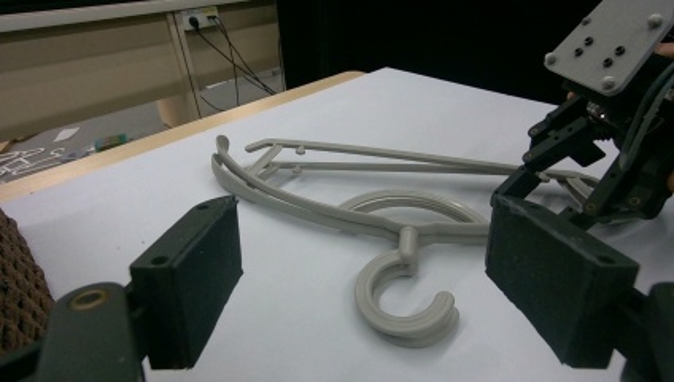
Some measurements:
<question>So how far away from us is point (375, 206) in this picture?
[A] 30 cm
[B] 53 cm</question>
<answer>[A]</answer>
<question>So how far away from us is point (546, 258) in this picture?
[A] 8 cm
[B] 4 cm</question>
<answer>[A]</answer>
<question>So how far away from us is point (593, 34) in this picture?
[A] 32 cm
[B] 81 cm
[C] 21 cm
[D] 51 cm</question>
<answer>[C]</answer>
